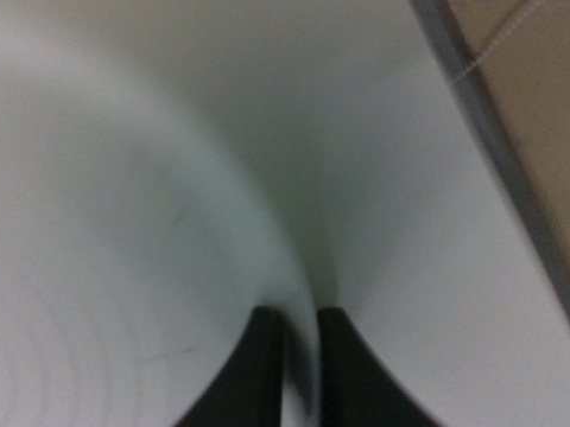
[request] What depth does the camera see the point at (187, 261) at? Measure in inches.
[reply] About 4.8 in
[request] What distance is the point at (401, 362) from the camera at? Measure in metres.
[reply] About 0.134 m
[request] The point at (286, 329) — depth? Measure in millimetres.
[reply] About 129 mm
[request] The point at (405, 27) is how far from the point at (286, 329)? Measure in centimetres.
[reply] About 7.2 cm
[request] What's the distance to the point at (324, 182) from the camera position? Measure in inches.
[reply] About 4.8 in
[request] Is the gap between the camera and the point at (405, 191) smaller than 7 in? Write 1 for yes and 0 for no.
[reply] 1
